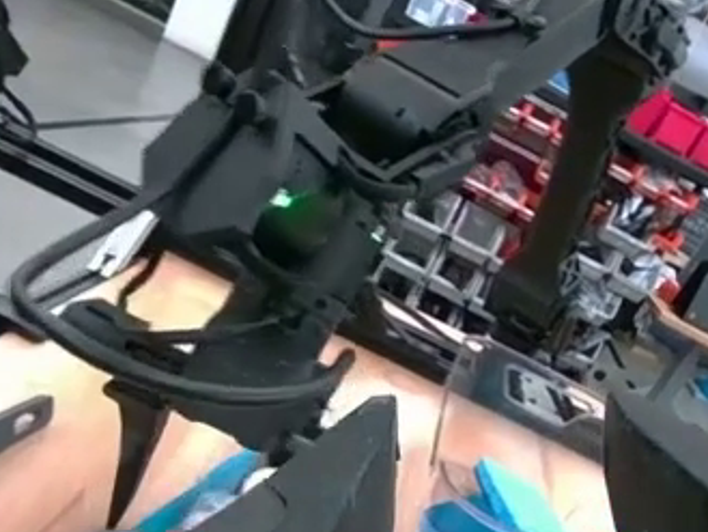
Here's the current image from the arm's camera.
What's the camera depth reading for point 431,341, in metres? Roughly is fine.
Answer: 0.7 meters or so.
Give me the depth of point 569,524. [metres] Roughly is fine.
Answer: Around 0.5 meters.
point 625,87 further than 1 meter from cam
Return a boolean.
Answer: false
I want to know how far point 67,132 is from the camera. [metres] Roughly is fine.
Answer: About 3.1 meters from the camera.
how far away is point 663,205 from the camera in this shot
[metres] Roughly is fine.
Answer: Roughly 2.1 meters from the viewpoint.
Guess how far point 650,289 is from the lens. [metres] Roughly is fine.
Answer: I'd estimate 2.1 meters.
